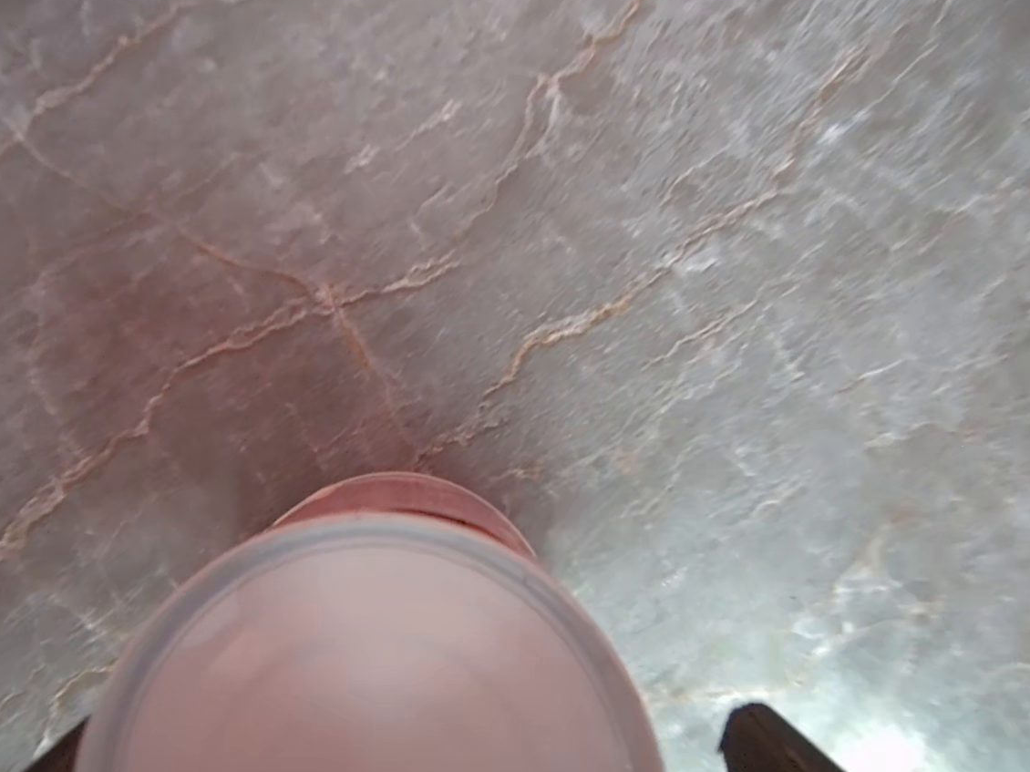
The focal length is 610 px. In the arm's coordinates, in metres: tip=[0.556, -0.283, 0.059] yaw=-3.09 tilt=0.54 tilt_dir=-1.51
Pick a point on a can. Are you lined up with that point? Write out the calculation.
Can: pixel (365, 730)
Going straight down, the gripper lands at: (428, 737)
Error right in the picture ≈ -0.009 m
Error up in the picture ≈ 0.008 m
Picture right, in the arm's axes = (cos(yaw), sin(yaw)) = (cos(-3.09), sin(-3.09)) = (-0.999, -0.052)
Picture up, in the arm's axes = (-sin(yaw), cos(yaw)) = (0.052, -0.999)
Move = error right * picture right + error up * picture up = -0.009 * (-0.999, -0.052) + 0.008 * (0.052, -0.999) = (0.009, -0.008) m
New position = tip + move = (0.556, -0.283) + (0.009, -0.008) = (0.565, -0.291) m
Distance to move = sqrt(0.009^2 + (-0.008)^2) = 0.012 m
Lined up (within 0.02 m)? 0.012 < 0.02, so yes
